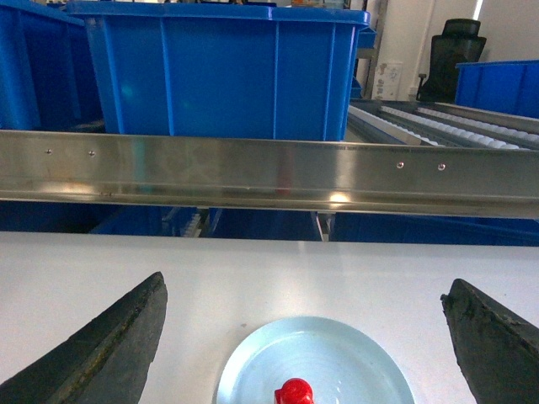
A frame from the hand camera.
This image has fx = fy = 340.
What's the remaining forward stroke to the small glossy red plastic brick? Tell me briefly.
9.3 cm from the fingertips.
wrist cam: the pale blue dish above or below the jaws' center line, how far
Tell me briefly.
Go 25.5 cm down.
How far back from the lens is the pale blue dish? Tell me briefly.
It's roughly 35.3 cm from the lens.
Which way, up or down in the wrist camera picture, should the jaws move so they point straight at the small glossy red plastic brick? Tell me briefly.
Down, in the camera frame.
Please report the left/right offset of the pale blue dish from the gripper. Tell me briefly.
6.4 cm to the right, approximately.
